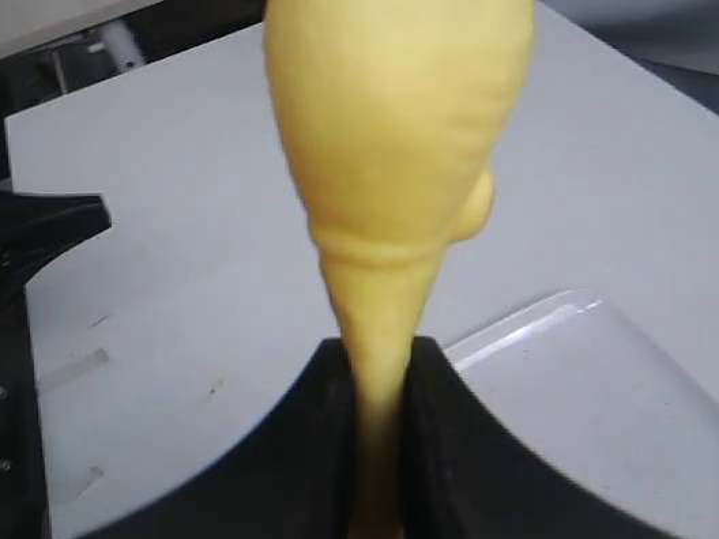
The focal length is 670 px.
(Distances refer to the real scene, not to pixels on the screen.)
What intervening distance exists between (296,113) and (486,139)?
2.8 centimetres

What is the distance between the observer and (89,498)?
0.518 m

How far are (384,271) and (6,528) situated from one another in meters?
0.499

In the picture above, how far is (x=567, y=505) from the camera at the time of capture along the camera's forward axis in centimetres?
6.7

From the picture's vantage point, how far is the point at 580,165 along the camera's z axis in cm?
64.6

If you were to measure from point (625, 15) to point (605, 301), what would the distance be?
66.1 centimetres

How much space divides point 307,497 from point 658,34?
1.089m

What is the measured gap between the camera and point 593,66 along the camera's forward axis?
0.738 metres

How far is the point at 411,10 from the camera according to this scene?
0.082m

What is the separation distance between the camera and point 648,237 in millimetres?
576

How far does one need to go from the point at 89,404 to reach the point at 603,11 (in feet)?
3.047

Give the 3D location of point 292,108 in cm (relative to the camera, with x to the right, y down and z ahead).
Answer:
(-0.9, -2.2, 9.0)

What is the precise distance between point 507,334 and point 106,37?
76.6 cm

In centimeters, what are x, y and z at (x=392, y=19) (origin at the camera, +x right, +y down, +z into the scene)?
(0.4, -3.1, 8.3)

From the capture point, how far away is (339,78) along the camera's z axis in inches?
3.35

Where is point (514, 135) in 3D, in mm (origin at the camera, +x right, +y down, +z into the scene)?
(161, -140, 691)

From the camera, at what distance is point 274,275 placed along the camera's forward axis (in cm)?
62.4

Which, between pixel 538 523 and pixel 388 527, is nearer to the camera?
pixel 538 523

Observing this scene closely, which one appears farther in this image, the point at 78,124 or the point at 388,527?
the point at 78,124

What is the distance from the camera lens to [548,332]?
536 mm

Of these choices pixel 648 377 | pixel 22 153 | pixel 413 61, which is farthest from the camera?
pixel 22 153

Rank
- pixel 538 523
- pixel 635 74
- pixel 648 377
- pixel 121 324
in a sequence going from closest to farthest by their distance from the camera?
1. pixel 538 523
2. pixel 648 377
3. pixel 121 324
4. pixel 635 74

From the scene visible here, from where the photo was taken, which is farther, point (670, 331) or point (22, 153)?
point (22, 153)
